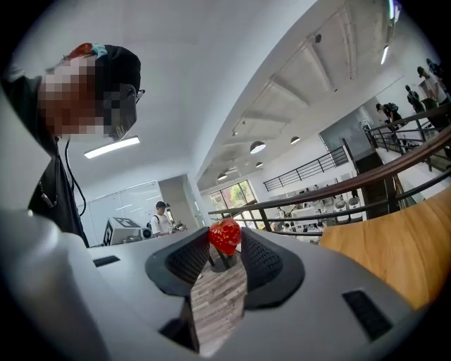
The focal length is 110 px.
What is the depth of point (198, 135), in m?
1.522
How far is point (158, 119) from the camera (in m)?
1.567
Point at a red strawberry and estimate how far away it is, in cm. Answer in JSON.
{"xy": [225, 234], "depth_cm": 9.5}
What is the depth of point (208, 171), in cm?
424.1
